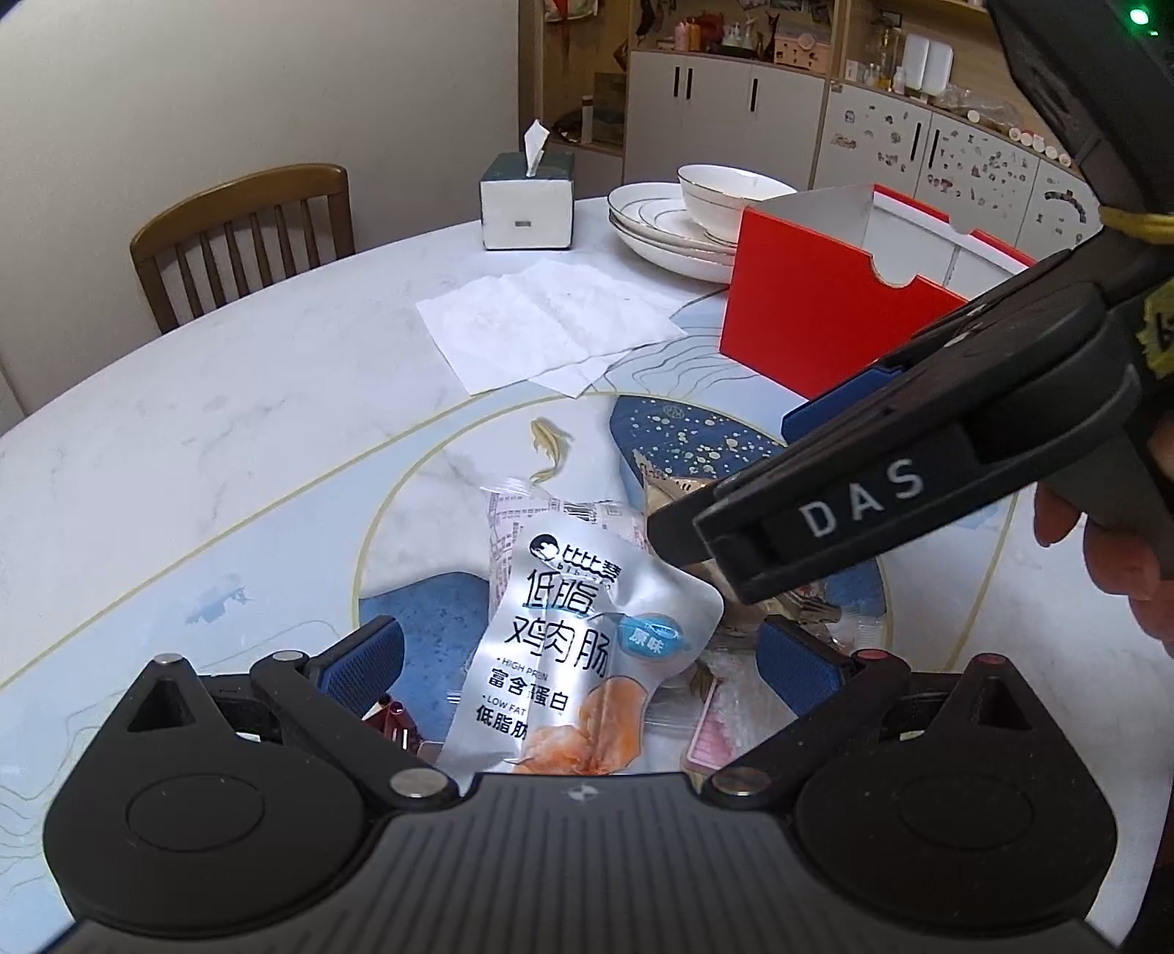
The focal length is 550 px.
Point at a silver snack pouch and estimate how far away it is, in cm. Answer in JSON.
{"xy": [588, 646], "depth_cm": 15.5}
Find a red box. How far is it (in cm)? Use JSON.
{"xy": [815, 323], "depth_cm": 30.6}
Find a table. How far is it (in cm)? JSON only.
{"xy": [221, 412], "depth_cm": 31.5}
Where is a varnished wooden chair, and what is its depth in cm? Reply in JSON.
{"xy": [246, 207], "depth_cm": 80.2}
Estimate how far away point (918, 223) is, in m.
0.42
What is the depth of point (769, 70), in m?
1.59
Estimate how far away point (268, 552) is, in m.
0.24
